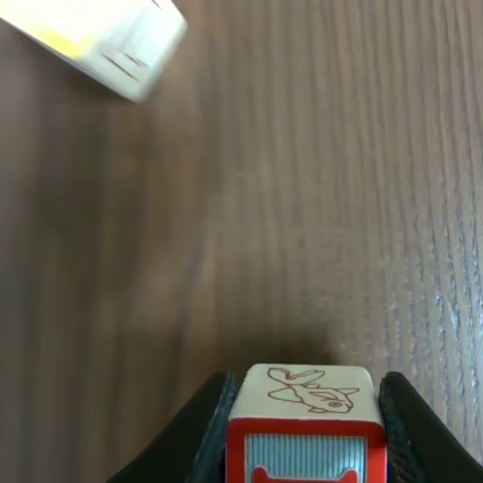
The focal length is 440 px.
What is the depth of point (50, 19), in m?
0.10
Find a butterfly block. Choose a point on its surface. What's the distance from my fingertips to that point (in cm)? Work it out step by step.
Where the fingertips would meet: pixel (298, 396), depth ≈ 9.5 cm
Butterfly block: pixel (306, 434), depth ≈ 7.7 cm
Ahead = object depth - fingertip depth = 7.7 - 9.5 = -1.8 cm
Right of the fingertips ≈ 0.2 cm
Down from the fingertips ≈ 0.0 cm
Total distance = √(ahead² + right² + down²) = √((-1.8)² + 0.2² + 0.0²) = 1.8 cm
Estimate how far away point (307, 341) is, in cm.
12.1
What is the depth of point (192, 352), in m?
0.12
